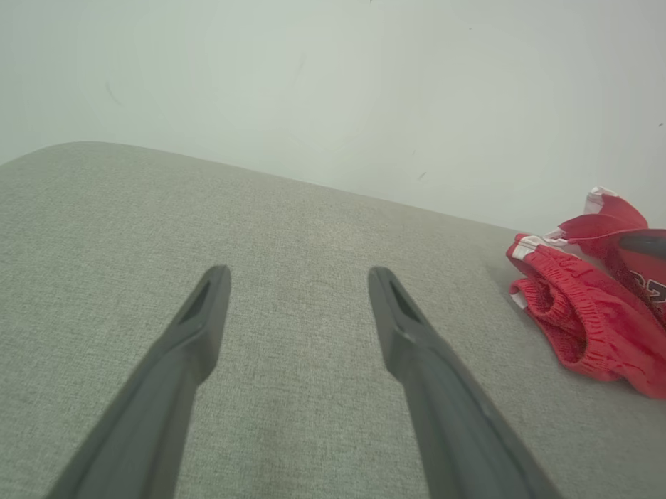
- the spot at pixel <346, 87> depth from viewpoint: 613 millimetres.
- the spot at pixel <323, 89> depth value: 612 millimetres.
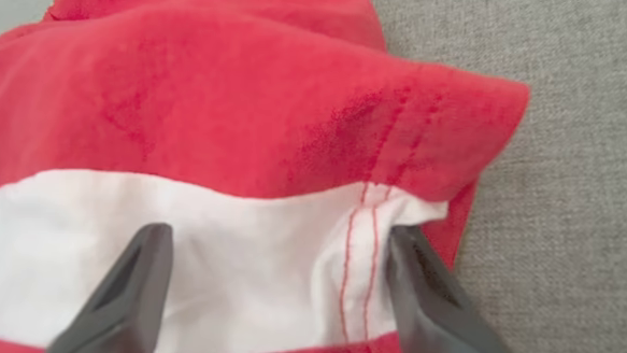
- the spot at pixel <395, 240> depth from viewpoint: 103 millimetres.
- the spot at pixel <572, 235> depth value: 116 millimetres.
